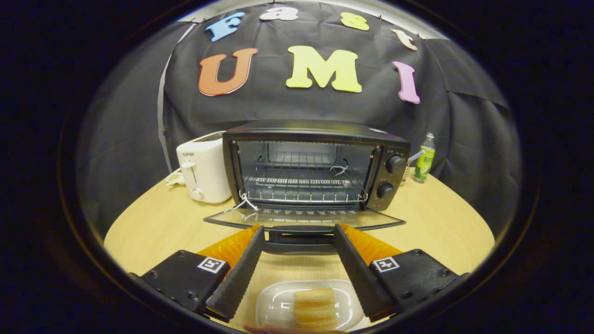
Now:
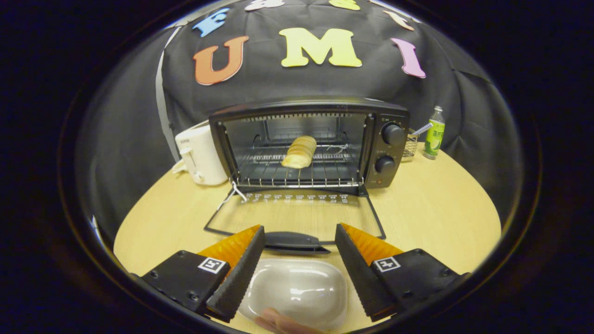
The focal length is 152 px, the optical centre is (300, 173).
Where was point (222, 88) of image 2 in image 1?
[224, 101]
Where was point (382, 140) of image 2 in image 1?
[385, 169]
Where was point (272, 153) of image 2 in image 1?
[276, 176]
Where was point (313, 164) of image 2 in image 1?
[315, 188]
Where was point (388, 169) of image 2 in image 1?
[388, 194]
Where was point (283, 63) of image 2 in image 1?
[287, 83]
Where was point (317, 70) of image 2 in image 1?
[319, 93]
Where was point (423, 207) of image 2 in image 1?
[416, 226]
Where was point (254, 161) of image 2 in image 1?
[257, 183]
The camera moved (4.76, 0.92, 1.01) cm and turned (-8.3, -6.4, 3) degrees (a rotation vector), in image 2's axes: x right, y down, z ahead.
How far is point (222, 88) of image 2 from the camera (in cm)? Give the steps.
Same point in image 1: (224, 101)
Lens distortion: too large to triangulate
Depth ≈ 49.7 cm
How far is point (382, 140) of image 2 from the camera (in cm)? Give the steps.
Same point in image 1: (385, 169)
Lens distortion: too large to triangulate
Depth ≈ 20.4 cm
